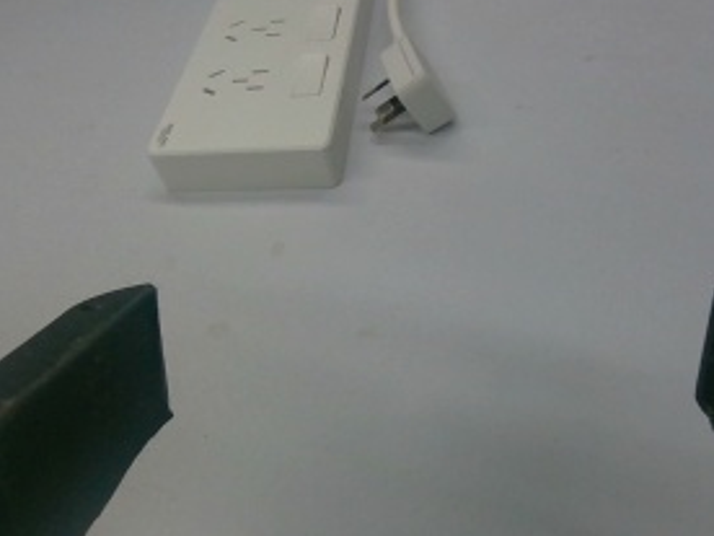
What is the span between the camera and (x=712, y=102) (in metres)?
0.252

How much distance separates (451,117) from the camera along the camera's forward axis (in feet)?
0.848

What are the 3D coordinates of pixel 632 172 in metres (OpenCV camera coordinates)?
(0.118, -0.041, 0.235)

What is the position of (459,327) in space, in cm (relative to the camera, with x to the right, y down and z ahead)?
(3.8, 2.2, 20.5)

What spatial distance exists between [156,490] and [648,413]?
6.40 inches

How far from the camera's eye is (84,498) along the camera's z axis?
0.072 metres

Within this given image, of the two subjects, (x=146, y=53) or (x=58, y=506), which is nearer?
(x=58, y=506)

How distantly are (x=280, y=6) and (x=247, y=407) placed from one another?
22.4 cm

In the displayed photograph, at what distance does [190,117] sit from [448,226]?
13.1 cm

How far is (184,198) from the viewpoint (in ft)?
0.882

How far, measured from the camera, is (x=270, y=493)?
0.595ft

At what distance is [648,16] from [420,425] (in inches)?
10.12

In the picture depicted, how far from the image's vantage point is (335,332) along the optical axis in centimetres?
21.3

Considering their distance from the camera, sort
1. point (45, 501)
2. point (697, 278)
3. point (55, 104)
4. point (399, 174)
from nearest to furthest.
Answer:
point (45, 501) < point (697, 278) < point (399, 174) < point (55, 104)

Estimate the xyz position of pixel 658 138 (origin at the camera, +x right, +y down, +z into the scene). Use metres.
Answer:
(0.134, -0.058, 0.245)

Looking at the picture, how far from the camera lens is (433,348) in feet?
0.664

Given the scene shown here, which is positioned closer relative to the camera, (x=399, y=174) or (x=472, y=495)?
(x=472, y=495)

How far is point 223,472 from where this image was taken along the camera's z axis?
188 mm

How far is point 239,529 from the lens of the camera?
176mm

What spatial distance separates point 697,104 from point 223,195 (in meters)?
0.223

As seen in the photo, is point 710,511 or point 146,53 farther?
point 146,53

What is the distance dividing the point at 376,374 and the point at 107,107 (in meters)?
0.232

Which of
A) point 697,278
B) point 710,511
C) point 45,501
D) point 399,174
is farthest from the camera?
point 399,174
